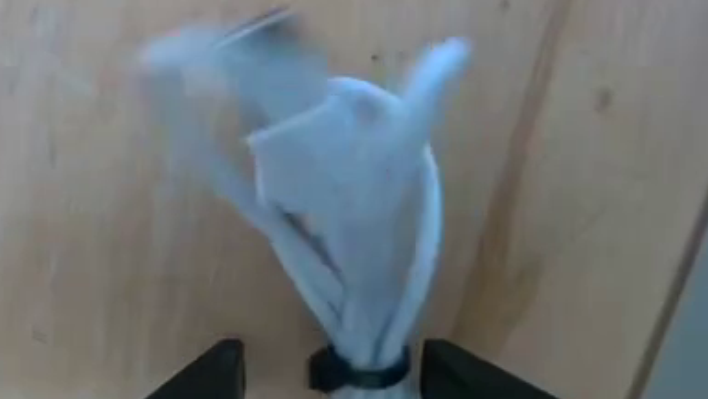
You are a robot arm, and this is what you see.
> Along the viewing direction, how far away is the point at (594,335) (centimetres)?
11.9
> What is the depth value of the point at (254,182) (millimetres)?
98
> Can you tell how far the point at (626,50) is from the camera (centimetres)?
11.1
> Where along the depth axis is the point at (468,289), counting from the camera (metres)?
0.111
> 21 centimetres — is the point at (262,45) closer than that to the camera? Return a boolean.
True
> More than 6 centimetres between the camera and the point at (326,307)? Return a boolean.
True
